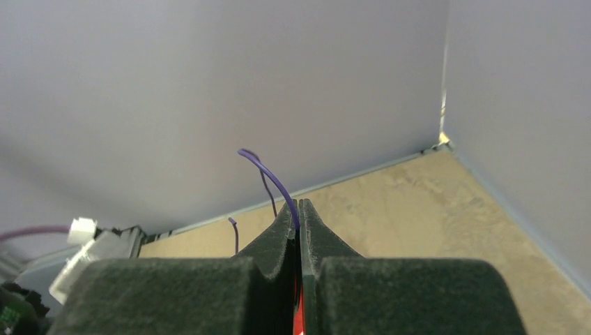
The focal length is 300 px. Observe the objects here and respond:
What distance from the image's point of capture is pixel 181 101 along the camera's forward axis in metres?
0.538

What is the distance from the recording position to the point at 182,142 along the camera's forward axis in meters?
0.591

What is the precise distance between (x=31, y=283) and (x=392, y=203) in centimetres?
80.5

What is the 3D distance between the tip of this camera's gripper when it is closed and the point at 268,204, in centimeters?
54.2

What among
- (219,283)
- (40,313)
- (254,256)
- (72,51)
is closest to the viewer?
(219,283)

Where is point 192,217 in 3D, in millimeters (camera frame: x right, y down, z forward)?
(-259, 107, 720)

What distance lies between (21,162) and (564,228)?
90.1 centimetres

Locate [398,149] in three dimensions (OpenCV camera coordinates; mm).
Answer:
(226, -54, 701)

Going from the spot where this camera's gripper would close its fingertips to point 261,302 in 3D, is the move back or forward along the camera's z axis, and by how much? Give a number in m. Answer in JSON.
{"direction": "back", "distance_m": 0.108}

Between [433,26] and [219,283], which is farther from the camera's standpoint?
[433,26]

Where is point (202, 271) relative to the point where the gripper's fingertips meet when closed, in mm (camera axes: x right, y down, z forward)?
(-9, -4, -117)

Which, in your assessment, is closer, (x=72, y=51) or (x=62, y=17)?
(x=62, y=17)

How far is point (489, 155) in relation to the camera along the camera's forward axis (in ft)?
1.742

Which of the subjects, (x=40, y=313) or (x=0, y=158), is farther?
(x=0, y=158)

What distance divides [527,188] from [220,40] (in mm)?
533

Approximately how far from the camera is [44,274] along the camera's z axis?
67.6cm

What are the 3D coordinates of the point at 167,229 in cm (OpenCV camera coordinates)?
(-32.5, 13.8, 73.2)

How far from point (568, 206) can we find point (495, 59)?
0.226 m

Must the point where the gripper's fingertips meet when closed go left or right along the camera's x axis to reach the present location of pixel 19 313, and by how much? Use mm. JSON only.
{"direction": "left", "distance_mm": 224}

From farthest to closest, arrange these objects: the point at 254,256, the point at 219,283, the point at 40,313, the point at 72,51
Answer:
the point at 72,51 → the point at 40,313 → the point at 254,256 → the point at 219,283

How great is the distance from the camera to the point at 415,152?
0.717 metres

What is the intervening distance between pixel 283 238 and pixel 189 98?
509mm

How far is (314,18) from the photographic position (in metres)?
0.489

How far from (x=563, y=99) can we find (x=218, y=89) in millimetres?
495

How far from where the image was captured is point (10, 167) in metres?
0.560

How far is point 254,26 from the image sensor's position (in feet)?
1.575

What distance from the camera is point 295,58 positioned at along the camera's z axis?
52.5 centimetres
